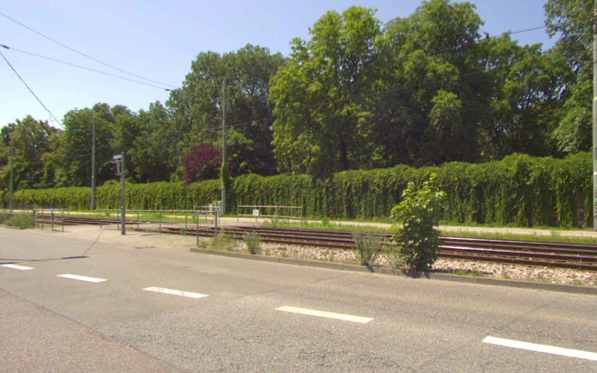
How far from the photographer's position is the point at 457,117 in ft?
94.9

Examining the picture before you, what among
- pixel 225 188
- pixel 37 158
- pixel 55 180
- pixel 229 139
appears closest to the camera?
pixel 225 188

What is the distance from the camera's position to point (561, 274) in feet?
26.9

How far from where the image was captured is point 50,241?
18796mm

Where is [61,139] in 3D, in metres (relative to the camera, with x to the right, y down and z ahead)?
(-38.69, -7.51, 79.99)

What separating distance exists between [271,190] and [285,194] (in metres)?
1.50

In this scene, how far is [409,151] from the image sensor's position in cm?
3160

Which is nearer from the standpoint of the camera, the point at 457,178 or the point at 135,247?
the point at 135,247

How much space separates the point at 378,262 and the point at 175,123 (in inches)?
1870

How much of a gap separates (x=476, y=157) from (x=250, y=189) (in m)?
16.5

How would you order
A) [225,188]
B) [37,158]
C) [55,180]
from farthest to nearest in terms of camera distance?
[37,158] → [55,180] → [225,188]

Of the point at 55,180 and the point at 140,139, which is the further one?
the point at 55,180

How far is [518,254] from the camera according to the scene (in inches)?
469

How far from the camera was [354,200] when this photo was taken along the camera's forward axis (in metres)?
27.6

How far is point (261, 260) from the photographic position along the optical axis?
465 inches

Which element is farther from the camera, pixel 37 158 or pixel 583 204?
pixel 37 158

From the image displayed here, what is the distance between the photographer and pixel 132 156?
6458 cm

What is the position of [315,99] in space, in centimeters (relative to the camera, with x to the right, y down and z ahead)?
(118, -567, 3148)

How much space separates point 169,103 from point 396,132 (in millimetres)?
34430

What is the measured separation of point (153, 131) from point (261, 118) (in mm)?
20449

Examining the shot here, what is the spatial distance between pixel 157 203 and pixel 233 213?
11700 mm

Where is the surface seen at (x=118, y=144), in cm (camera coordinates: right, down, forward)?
(-2390, -547, 6472)

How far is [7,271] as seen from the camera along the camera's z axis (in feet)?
34.1
